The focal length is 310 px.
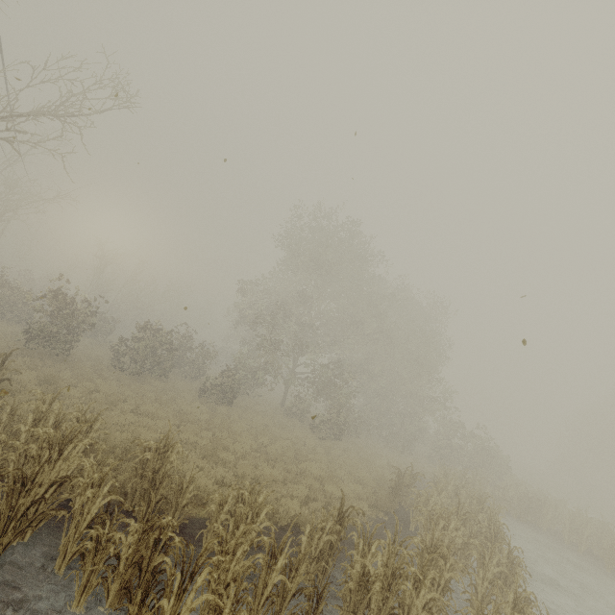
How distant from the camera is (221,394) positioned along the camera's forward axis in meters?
19.6

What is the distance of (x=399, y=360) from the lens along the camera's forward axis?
2795cm

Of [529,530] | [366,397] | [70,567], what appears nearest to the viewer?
[70,567]

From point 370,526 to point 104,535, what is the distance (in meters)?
8.91

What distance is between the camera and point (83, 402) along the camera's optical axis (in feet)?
38.1

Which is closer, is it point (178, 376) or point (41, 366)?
point (41, 366)

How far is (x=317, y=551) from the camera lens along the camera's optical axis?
670 cm

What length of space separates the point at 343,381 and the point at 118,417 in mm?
14922

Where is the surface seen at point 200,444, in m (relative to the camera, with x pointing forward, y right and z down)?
(11.31, -3.94, 5.04)

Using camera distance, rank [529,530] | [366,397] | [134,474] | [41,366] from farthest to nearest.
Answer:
[366,397] → [529,530] → [41,366] → [134,474]

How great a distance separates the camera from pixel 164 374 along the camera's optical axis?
1930 centimetres

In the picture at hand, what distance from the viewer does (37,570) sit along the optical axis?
484 cm

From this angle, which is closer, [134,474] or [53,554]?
[53,554]

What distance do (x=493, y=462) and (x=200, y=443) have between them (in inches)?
1011

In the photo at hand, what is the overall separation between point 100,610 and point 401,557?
553 cm

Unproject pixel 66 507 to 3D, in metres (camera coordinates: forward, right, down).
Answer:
(6.32, -4.95, 4.12)

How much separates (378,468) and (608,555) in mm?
11892

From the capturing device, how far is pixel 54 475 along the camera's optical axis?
17.4ft

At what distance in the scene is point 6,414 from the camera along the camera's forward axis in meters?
7.31

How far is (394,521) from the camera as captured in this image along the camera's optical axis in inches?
465

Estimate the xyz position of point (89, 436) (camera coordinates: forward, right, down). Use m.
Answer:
(7.25, -5.13, 3.05)

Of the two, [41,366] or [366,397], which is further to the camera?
[366,397]

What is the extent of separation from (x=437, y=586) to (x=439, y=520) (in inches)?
85.8
